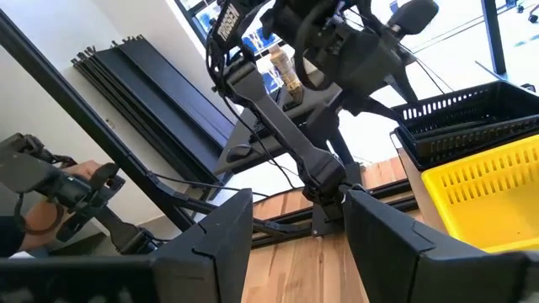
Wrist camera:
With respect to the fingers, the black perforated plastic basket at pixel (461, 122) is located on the right.
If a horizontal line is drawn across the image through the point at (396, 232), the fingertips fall above it.
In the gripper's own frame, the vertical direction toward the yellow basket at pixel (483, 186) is down.
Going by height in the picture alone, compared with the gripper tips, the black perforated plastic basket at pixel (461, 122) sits higher.
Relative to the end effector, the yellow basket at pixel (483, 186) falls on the right.
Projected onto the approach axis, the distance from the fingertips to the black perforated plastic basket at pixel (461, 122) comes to 30.5 centimeters.
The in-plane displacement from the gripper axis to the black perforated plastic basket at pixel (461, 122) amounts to 27.1 centimeters right and 4.7 centimeters down.
